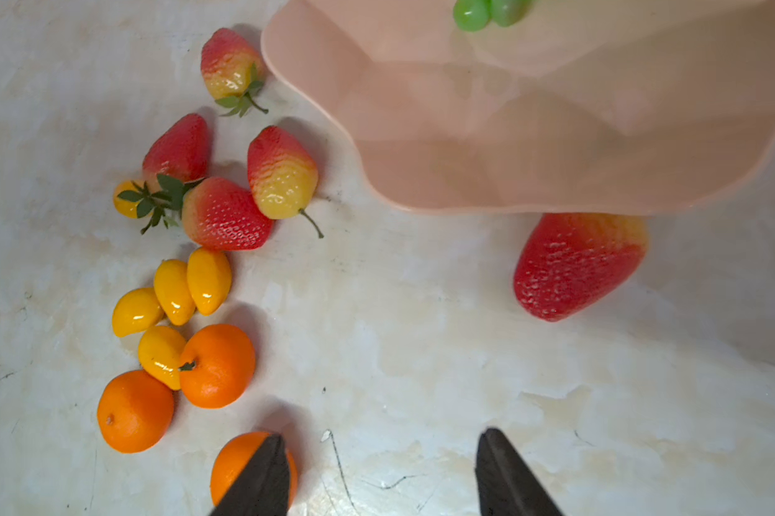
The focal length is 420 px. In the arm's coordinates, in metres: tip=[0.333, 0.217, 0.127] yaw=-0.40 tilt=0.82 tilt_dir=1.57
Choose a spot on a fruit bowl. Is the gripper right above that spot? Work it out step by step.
Fruit bowl: pixel (619, 106)
Where the gripper would land: (479, 402)
Gap right in the image: about 0.072 m
Gap up in the image: about 0.120 m
Image right, in the arm's axes = (cos(yaw), sin(yaw)) = (cos(-0.40), sin(-0.40)) = (0.921, -0.389)
Image up, in the arm's axes = (-sin(yaw), cos(yaw)) = (0.389, 0.921)
Move = gap right * image right + gap up * image up = 0.072 * (0.921, -0.389) + 0.120 * (0.389, 0.921) = (0.113, 0.083) m
New position = tip + move = (0.333, 0.217) + (0.113, 0.083) = (0.446, 0.300) m
Distance to move = sqrt(0.113^2 + 0.083^2) = 0.140 m
Lined up (within 0.02 m)? 0.140 >= 0.02, so no
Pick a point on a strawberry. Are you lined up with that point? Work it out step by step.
Strawberry: pixel (582, 253)
Where the gripper would land: (479, 402)
Gap right in the image: about 0.049 m
Gap up in the image: about 0.058 m
Image right, in the arm's axes = (cos(yaw), sin(yaw)) = (cos(-0.40), sin(-0.40)) = (0.921, -0.389)
Image up, in the arm's axes = (-sin(yaw), cos(yaw)) = (0.389, 0.921)
Move = gap right * image right + gap up * image up = 0.049 * (0.921, -0.389) + 0.058 * (0.389, 0.921) = (0.068, 0.034) m
New position = tip + move = (0.333, 0.217) + (0.068, 0.034) = (0.401, 0.251) m
Distance to move = sqrt(0.068^2 + 0.034^2) = 0.076 m
Lined up (within 0.02 m)? 0.076 >= 0.02, so no
